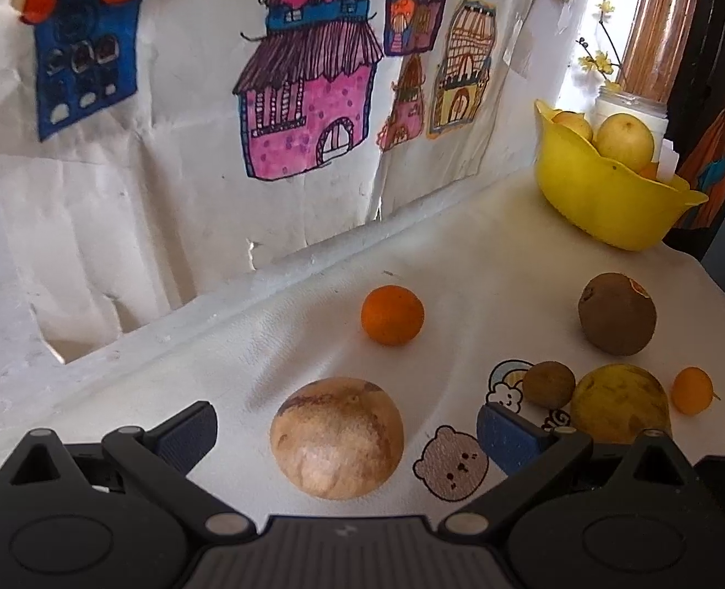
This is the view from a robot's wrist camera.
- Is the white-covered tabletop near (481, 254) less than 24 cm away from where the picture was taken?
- Nope.
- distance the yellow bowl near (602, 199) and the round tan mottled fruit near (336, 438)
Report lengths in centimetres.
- 34.2 cm.
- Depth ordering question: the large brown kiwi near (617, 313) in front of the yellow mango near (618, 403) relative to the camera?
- Nope.
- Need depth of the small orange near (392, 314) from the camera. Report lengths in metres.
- 0.210 m.
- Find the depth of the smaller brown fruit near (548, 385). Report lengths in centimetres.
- 19.7 cm.
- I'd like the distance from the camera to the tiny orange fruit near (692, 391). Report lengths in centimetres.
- 21.0 cm.
